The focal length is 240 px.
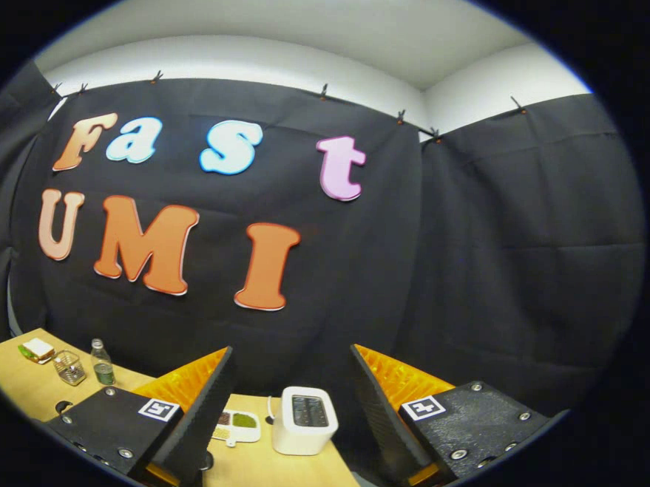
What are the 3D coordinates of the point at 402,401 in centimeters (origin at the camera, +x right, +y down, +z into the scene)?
(4.0, 8.3, 8.3)

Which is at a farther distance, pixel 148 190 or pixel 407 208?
pixel 407 208

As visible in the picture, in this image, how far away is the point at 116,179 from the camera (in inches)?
19.52

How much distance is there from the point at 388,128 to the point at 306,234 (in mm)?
600

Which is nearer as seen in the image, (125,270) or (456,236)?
(125,270)

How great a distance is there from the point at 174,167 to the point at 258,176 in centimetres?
26.0

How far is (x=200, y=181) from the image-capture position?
58.5 centimetres

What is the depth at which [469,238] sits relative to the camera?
81.2cm

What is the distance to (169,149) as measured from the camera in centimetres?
55.3

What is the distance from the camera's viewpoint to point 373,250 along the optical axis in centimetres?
72.9

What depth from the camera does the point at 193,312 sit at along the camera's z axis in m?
0.596

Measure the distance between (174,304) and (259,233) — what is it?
35.8 centimetres

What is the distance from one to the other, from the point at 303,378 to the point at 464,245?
0.811m

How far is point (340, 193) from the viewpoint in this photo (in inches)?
27.53

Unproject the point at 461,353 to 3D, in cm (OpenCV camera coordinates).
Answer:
(55.3, 47.5, 71.9)

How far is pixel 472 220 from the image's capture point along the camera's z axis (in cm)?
81.2
